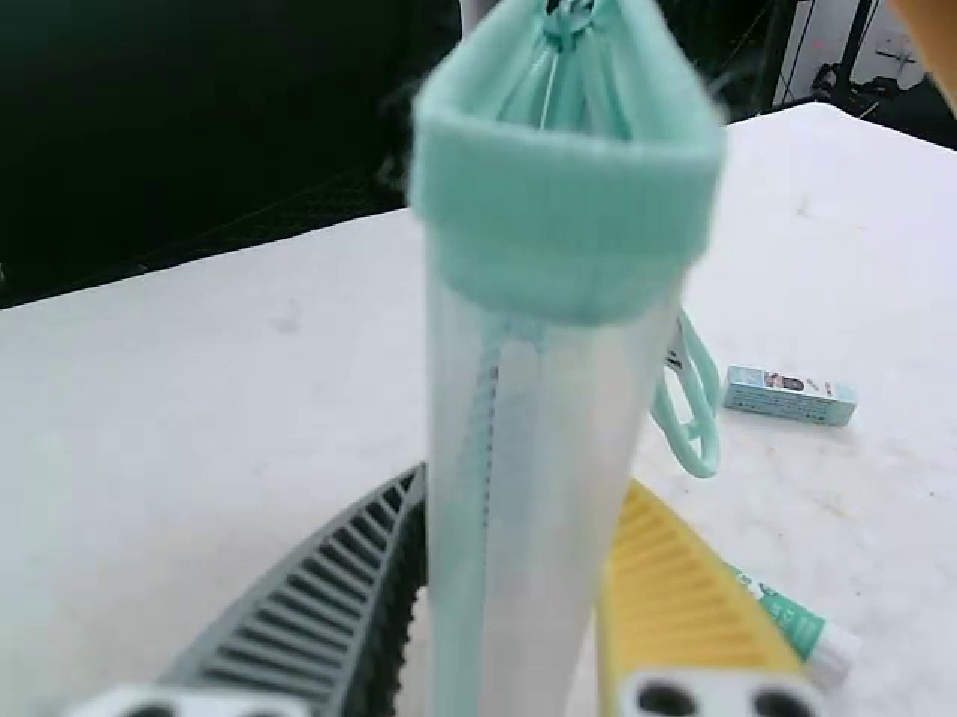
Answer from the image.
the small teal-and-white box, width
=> 1.9cm
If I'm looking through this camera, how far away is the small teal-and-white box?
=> 31.1cm
